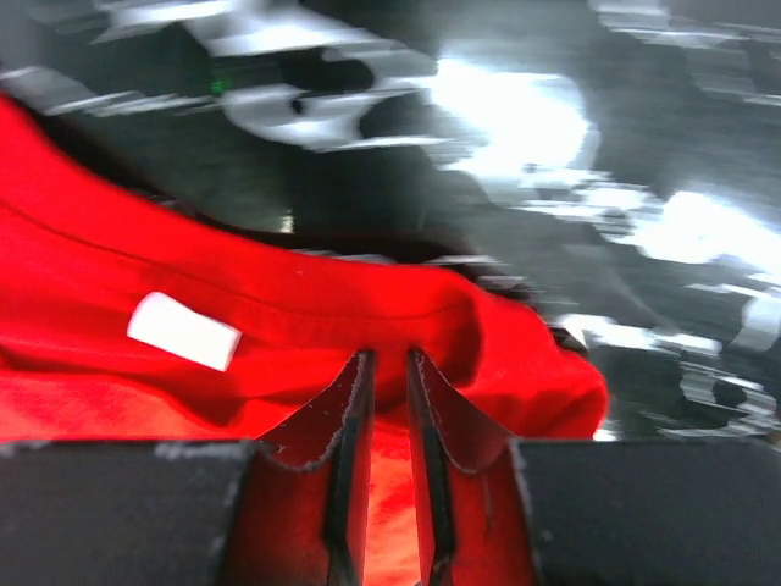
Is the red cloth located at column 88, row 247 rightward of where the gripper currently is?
no

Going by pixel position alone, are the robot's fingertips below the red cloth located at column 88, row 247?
yes

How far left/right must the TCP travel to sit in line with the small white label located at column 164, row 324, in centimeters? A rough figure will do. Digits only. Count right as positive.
-6

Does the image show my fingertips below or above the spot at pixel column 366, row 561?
above

